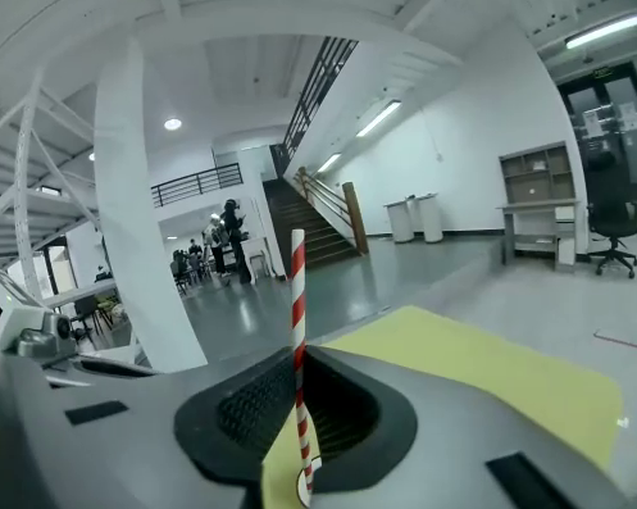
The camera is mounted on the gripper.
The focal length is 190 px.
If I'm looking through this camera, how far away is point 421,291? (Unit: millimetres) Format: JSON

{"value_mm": 1597}

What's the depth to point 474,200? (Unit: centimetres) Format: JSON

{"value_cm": 249.0}

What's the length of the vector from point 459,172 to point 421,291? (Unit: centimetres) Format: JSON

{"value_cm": 225.7}

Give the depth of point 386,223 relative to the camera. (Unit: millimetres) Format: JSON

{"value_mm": 4609}

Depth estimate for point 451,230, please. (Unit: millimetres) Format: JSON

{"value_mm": 3038}

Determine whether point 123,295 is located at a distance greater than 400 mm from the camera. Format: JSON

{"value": true}

